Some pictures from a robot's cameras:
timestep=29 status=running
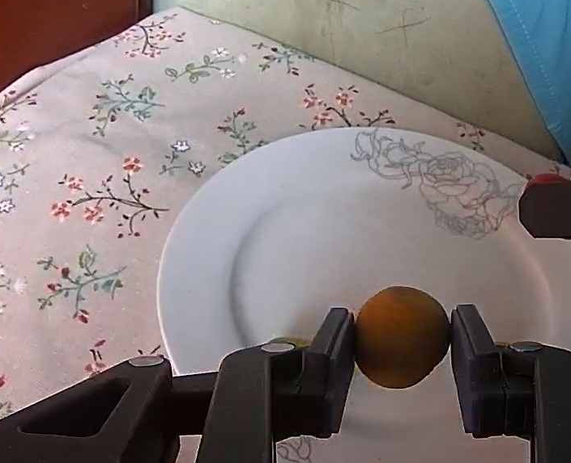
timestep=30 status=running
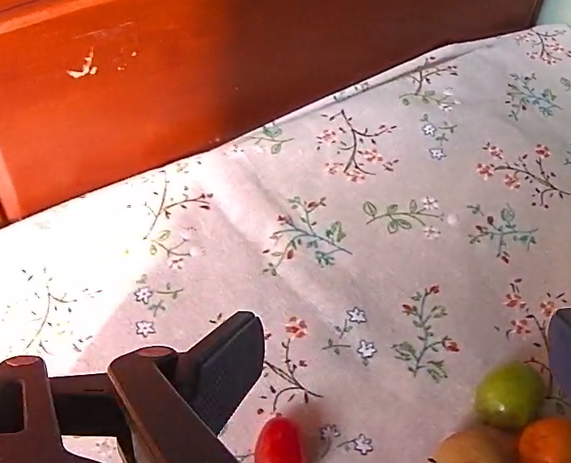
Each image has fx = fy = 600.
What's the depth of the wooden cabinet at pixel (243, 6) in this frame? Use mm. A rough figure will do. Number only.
304
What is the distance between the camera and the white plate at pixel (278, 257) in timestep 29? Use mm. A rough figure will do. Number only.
273
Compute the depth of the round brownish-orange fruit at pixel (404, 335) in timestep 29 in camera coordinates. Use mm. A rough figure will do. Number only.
139
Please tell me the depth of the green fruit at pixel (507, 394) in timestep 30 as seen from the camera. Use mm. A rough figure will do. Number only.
240
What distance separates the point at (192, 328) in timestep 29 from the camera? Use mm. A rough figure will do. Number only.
236
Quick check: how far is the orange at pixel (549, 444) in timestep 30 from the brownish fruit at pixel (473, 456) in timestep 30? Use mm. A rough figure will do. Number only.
34
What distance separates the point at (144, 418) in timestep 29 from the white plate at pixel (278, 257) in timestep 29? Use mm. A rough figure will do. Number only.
189
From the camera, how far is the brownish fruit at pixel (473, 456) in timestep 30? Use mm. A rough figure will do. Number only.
223
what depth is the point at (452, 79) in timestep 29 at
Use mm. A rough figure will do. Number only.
341
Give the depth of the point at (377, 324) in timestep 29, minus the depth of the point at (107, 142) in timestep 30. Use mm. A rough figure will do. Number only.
-179
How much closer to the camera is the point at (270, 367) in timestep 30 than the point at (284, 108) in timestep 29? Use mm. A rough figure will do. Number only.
81
